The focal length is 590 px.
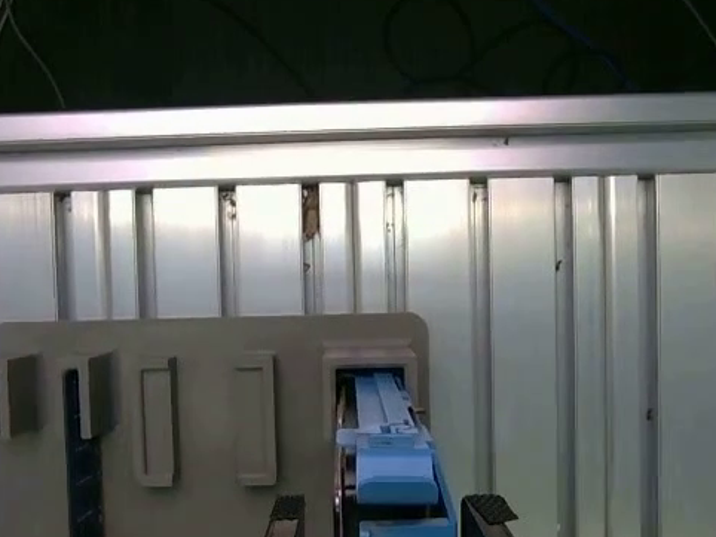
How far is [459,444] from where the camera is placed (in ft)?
0.917

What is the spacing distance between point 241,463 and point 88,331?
95 millimetres

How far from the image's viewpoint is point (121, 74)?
1128mm

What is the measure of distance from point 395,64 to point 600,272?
0.930 metres

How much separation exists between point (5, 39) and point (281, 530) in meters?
1.296

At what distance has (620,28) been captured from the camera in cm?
112.5

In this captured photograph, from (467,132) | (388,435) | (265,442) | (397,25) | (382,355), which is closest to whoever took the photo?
(388,435)

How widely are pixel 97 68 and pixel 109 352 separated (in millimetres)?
1028

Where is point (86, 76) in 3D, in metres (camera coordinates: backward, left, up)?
(-1.127, 0.518, 0.368)

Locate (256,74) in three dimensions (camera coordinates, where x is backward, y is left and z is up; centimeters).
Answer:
(-112.9, 19.3, 36.7)

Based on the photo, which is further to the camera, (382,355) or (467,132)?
(467,132)

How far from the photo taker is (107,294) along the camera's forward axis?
282 millimetres

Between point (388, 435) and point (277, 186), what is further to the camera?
point (277, 186)

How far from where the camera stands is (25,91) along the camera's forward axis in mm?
1126

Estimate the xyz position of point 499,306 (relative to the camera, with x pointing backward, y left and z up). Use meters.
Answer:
(-0.282, -0.068, -0.018)

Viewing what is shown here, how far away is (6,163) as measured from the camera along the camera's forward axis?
0.281m

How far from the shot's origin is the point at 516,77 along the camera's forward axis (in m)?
1.127

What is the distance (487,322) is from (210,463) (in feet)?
0.481

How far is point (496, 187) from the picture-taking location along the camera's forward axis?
11.11 inches

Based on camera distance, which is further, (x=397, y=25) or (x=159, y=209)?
(x=397, y=25)

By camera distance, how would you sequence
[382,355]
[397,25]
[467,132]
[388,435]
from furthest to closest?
[397,25] > [467,132] > [382,355] > [388,435]

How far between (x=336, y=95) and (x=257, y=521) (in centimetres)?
96.9

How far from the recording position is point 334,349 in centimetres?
26.0
